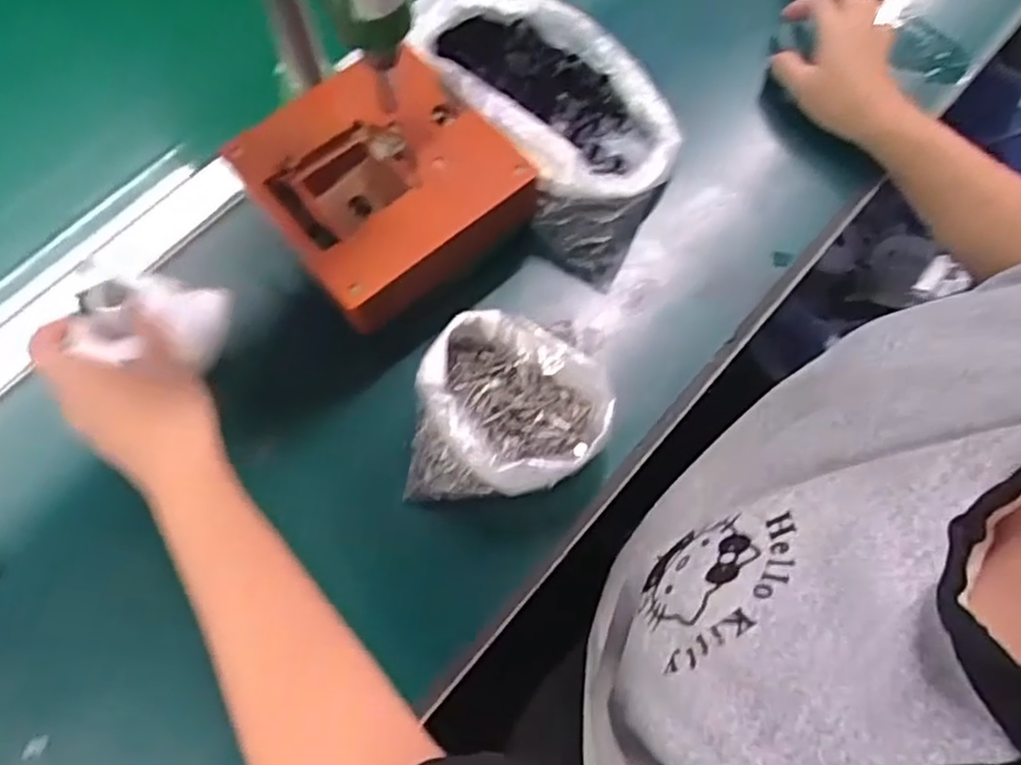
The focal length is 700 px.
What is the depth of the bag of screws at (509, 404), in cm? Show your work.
Edge pixels: (417, 402), (616, 402)
Real span ≈ 12.4 cm
Span in the image = 616 − 417 = 199 px
Depth = focal length × real span / span in the image = 700 × 12.4 / 199 = 43.6 cm
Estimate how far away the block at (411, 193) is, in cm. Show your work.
Edge pixels: (316, 85), (463, 275)
Real span ≈ 16.5 cm
Span in the image = √((463 − 316)² + (275 − 85)²) = 240 px
Depth = focal length × real span / span in the image = 700 × 16.5 / 240 = 48.1 cm
